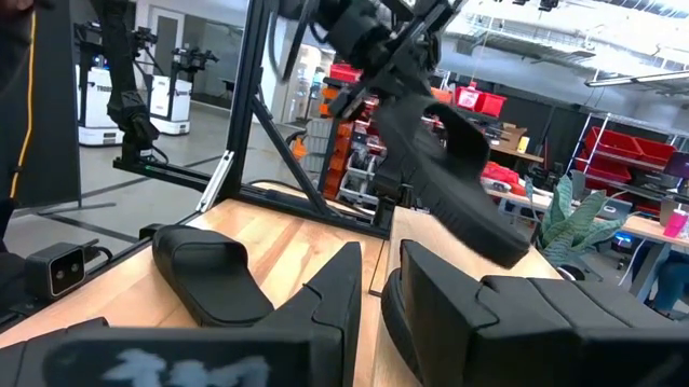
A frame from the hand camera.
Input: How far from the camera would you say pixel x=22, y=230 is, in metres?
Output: 1.983 metres, roughly.
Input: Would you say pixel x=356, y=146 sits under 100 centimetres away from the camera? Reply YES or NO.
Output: NO
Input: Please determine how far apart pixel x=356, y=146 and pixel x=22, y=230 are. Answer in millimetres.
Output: About 2118 millimetres, straight-line.
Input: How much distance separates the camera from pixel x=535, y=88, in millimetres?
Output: Roughly 4450 millimetres from the viewpoint.
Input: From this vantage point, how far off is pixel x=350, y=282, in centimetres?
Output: Around 7.5 centimetres.
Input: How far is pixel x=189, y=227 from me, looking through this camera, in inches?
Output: Somewhere near 20.2 inches.
